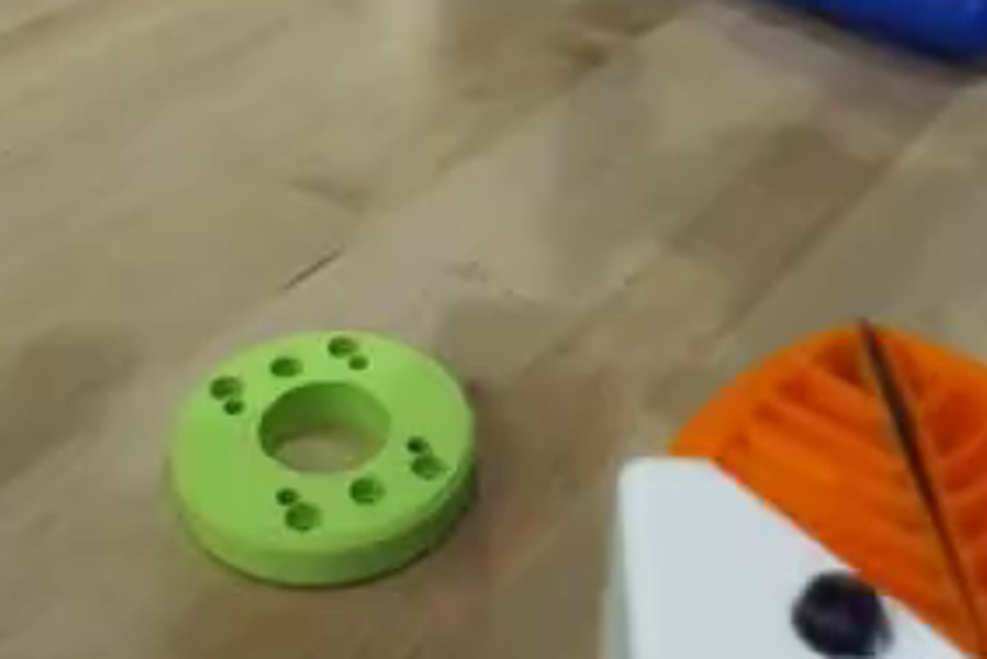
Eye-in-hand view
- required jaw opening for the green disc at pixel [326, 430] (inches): 3.4
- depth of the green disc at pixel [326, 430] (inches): 15.6
